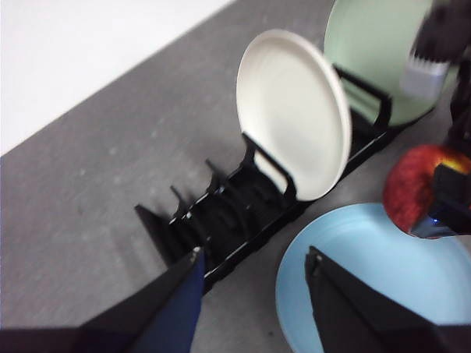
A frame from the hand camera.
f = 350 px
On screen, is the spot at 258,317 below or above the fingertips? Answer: below
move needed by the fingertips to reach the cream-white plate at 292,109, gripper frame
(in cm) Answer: right 4.6, up 0.9 and forward 32.7
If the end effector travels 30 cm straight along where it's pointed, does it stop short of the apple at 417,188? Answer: no
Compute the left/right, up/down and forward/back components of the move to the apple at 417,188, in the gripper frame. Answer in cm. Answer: right 13.7, down 3.4 and forward 16.5
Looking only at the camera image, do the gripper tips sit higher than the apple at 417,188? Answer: no
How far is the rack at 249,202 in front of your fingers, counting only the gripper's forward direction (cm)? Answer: 33.2
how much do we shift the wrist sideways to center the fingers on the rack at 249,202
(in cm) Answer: left 0.8
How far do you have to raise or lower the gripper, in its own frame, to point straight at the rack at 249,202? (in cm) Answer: down 11.8
